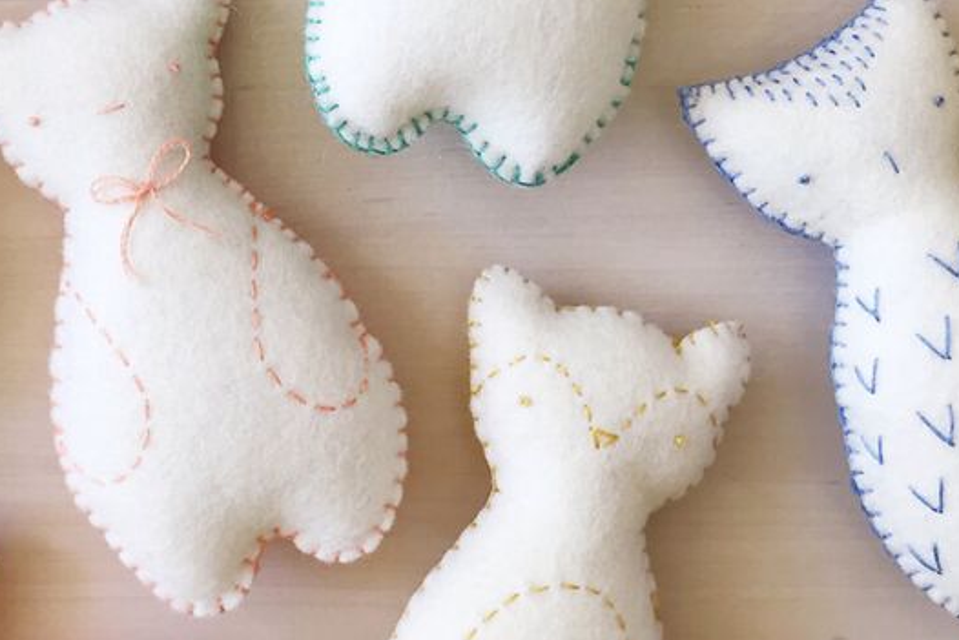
The estimated width of the pink embroidered bow at pixel (x=148, y=194) is 17 mm.
